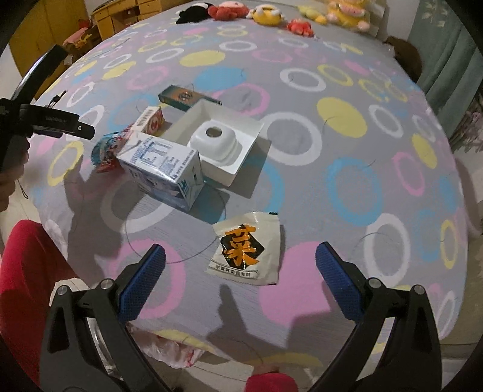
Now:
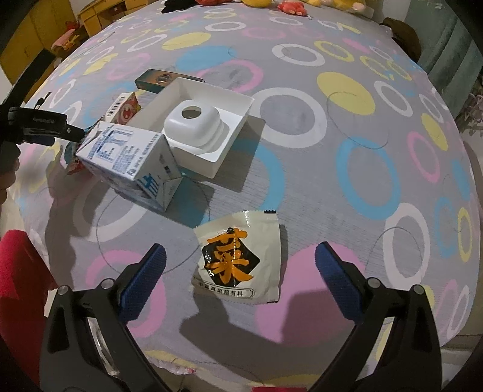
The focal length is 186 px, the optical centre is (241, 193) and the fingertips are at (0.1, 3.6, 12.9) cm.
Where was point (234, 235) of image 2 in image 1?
[245, 230]
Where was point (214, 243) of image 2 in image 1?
[230, 235]
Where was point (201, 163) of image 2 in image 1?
[221, 174]
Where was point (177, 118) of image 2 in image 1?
[201, 135]
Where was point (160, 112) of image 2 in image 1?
[185, 128]
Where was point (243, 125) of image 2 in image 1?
[253, 145]
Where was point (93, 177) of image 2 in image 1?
[121, 177]
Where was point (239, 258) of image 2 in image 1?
[248, 247]
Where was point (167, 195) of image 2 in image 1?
[192, 197]
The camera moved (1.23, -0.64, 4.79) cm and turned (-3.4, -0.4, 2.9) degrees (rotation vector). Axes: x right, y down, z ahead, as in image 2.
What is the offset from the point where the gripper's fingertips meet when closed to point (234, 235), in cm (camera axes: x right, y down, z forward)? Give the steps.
Same point in image 1: (245, 230)
Lens distortion: small
Without the rotation = (245, 230) rotated by (3.4, 0.4, -2.9) degrees = (248, 218)
Disparity in y = 218 − 235 = -17 px
Pixels from centre = 218 − 193 = 25 px
Depth = (focal length × move down − pixels from centre × move ahead) / disparity = (186 × (-0.64) − 25 × 4.79) / (-17) = (-119.04 − 119.75) / (-17) = -238.79 / (-17) = 14.0 cm
Right of the camera = (x − centre x) × depth / focal length = (234 − 241) × 14.0 / 186 = -0.5 cm
Down from the camera = (y − centre y) × depth / focal length = (235 − 193) × 14.0 / 186 = 3.2 cm
From the fingertips = (right, down, depth) − fingertips = (-0.5, 3.2, 14.0) − (0.1, 3.6, 12.9) = (-0.6, -0.4, 1.1) cm
Between the fingers? maybe
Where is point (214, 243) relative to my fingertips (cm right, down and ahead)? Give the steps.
Same point in image 1: (230, 235)
Lens distortion: small
Without the rotation = (230, 235) rotated by (3.4, 0.4, -2.9) degrees = (233, 224)
Disparity in x = 233 − 214 = 19 px
Pixels from centre = 233 − 241 = -8 px
Depth = (focal length × move right − pixels from centre × move ahead) / disparity = (186 × 1.23 − (-8) × 4.79) / 19 = (228.78 − (-38.32)) / 19 = 267.1 / 19 = 14.1 cm
Right of the camera = (x − centre x) × depth / focal length = (214 − 241) × 14.1 / 186 = -2.0 cm
Down from the camera = (y − centre y) × depth / focal length = (243 − 193) × 14.1 / 186 = 3.8 cm
From the fingertips = (right, down, depth) − fingertips = (-2.0, 3.8, 14.1) − (0.1, 3.6, 12.9) = (-2.1, 0.2, 1.2) cm
Between the fingers? maybe
